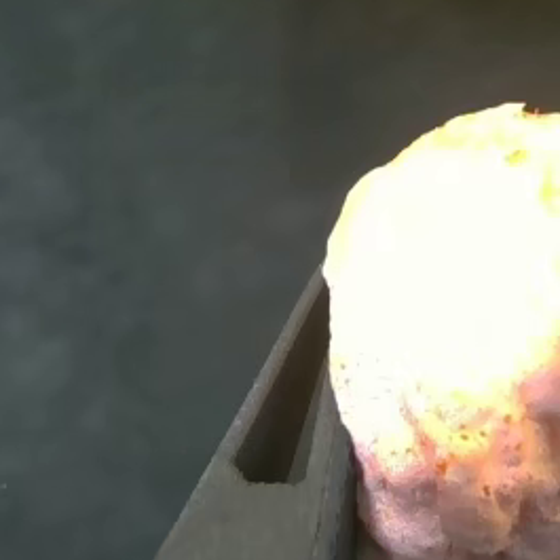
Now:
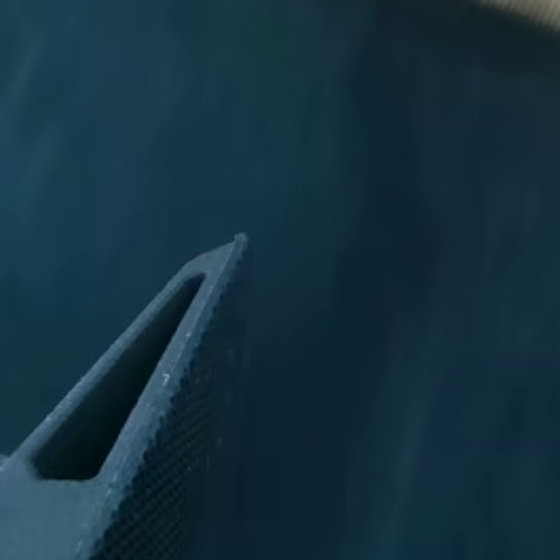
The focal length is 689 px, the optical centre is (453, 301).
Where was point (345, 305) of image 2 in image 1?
hidden
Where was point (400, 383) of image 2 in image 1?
hidden
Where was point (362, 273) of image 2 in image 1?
hidden
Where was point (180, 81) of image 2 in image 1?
[62, 174]
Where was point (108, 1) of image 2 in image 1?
out of view
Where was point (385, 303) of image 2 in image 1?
hidden
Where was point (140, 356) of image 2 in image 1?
on the gripper
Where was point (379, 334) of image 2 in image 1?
hidden
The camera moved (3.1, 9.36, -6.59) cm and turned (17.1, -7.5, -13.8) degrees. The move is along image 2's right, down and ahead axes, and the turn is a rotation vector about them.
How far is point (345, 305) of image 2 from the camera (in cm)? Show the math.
Same point in image 1: hidden, so can't triangulate
Depth by eye: about 27.6 cm
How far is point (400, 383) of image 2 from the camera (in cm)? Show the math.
Same point in image 1: hidden, so can't triangulate
Depth by eye: about 27.3 cm
